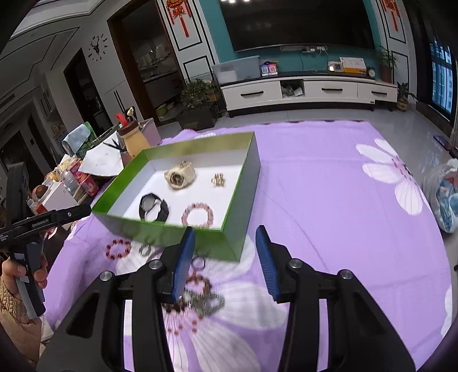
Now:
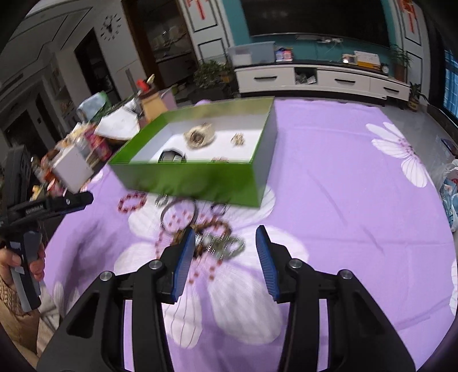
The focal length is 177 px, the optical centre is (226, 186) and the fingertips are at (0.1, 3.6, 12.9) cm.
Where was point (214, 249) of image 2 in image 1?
[194, 306]
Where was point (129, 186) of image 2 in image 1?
[114, 231]
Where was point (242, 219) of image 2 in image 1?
[221, 274]
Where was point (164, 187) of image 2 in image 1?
[146, 236]
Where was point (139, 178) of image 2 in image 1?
[123, 224]
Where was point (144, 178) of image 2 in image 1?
[127, 225]
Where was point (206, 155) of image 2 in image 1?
[186, 200]
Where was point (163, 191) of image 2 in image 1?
[145, 240]
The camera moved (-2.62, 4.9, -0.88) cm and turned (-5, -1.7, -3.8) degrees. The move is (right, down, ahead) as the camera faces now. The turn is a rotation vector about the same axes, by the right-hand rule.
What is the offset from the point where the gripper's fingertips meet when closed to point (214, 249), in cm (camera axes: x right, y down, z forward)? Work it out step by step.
In image 1: (194, 306)
Lens distortion: too large to triangulate
Depth ~ 18.3 cm
Right of the camera ~ -1.3 cm
Down from the camera ~ 6.9 cm
From the fingertips = (right, down, depth) - fingertips = (-1.3, 6.9, 18.3) - (0.1, 3.6, 12.9) = (-1.4, 3.3, 5.4) cm
Between the fingers? no
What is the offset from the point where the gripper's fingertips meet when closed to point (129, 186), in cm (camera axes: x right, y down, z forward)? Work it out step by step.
In image 1: (114, 231)
Lens distortion: too large to triangulate
Depth ~ 30.3 cm
Right of the camera ~ -18.6 cm
Down from the camera ~ 0.0 cm
From the fingertips = (right, down, depth) - fingertips = (-18.6, 0.0, 30.3) - (0.1, 3.6, 12.9) = (-18.7, -3.6, 17.4) cm
Between the fingers? no
